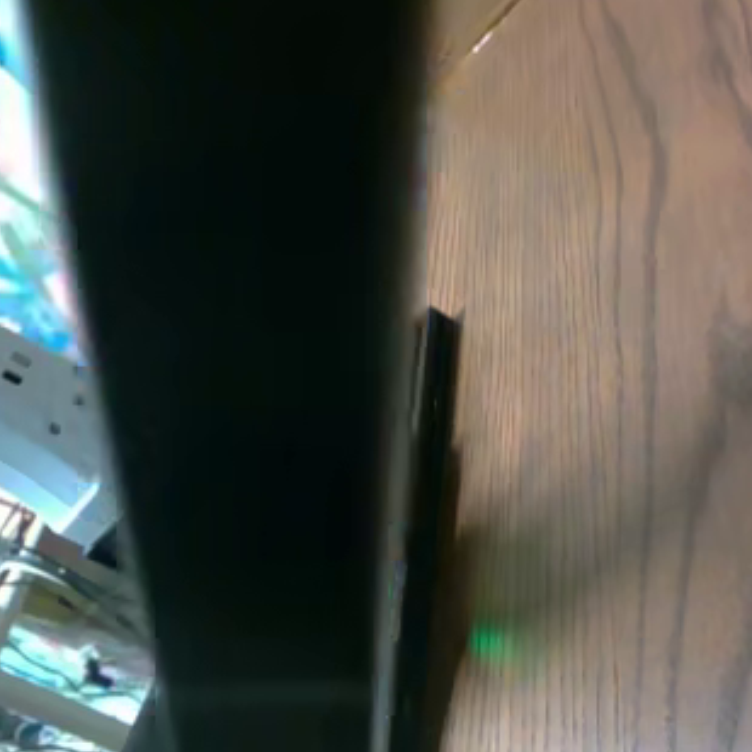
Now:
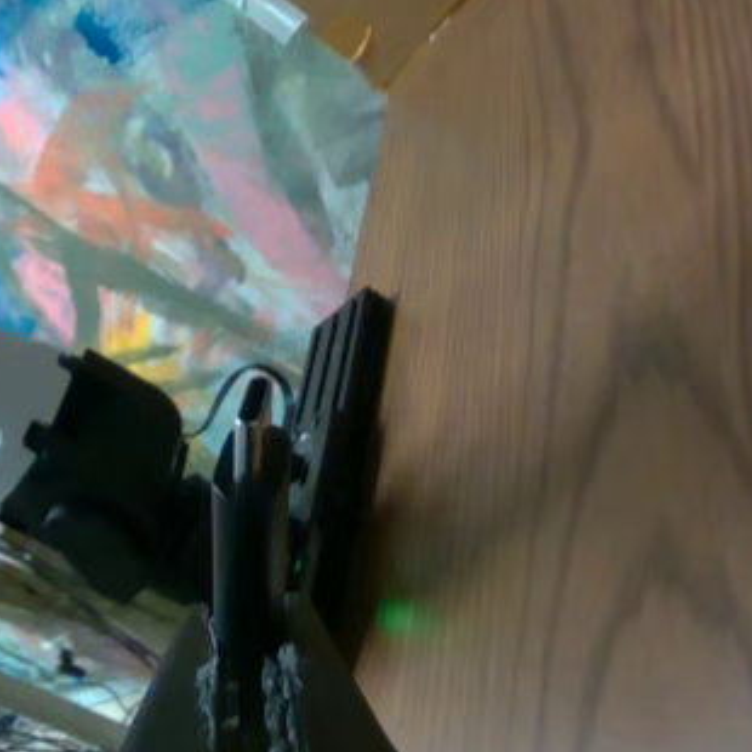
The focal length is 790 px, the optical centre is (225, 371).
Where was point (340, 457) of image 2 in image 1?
[417, 482]
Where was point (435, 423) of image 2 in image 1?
[518, 446]
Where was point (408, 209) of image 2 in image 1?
[465, 225]
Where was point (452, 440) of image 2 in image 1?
[539, 464]
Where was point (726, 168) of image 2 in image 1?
out of view
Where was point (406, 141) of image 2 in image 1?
[455, 155]
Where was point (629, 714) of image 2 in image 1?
out of view
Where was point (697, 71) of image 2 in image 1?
out of view
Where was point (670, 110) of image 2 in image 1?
out of view
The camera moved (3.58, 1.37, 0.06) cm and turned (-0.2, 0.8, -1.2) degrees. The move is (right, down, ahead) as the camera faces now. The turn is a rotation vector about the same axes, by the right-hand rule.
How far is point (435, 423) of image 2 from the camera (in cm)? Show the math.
Same point in image 1: (518, 446)
Lens distortion: small
With the camera's turn undone = (518, 446) rotated by (0.2, -0.8, 1.2) degrees = (504, 449)
Disparity in x = 504 - 435 = 69 px
Pixels from centre = 504 - 225 = 279 px
Depth = (focal length * move right - pixels from centre * move ahead) / disparity = (790 * 3.58 - 279 * 0.06) / 69 = (2828.2 - 16.74) / 69 = 2811.46 / 69 = 40.7 cm
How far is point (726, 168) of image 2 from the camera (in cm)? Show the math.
Same point in image 1: out of view, so can't triangulate
Depth by eye ~ 30.6 cm
